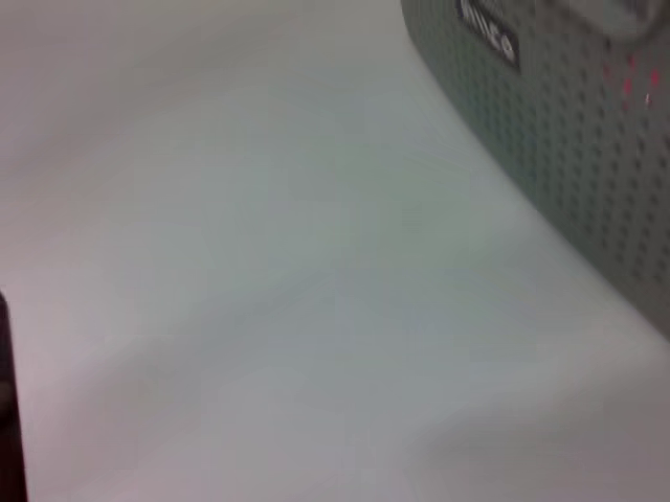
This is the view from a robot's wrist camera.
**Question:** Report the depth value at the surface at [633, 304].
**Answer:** 30.0 centimeters

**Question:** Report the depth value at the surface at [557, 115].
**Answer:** 26.7 centimeters

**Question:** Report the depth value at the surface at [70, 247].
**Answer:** 43.2 centimeters

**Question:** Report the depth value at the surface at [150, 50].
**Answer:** 53.2 centimeters

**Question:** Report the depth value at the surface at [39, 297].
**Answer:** 41.6 centimeters

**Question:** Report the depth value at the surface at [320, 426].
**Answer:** 31.7 centimeters

